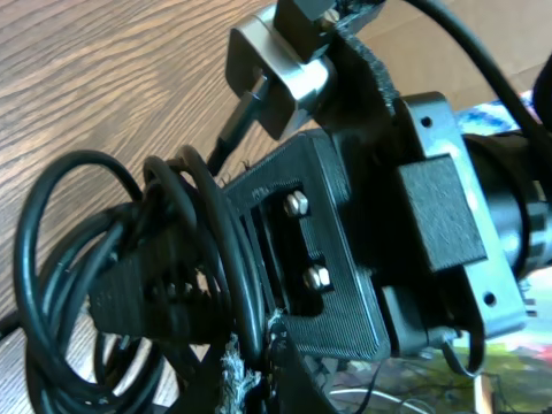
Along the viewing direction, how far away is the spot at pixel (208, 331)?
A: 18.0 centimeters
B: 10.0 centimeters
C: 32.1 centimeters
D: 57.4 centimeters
B: 10.0 centimeters

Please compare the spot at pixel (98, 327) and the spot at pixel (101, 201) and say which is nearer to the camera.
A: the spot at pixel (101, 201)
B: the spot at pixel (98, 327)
B: the spot at pixel (98, 327)

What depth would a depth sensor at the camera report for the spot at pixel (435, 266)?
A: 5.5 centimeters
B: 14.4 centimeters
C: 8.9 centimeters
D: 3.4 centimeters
C: 8.9 centimeters

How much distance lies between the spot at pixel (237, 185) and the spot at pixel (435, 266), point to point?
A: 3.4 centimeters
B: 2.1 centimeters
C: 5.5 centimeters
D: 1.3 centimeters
C: 5.5 centimeters

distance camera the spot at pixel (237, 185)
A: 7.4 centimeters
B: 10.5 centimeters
B: 10.5 centimeters

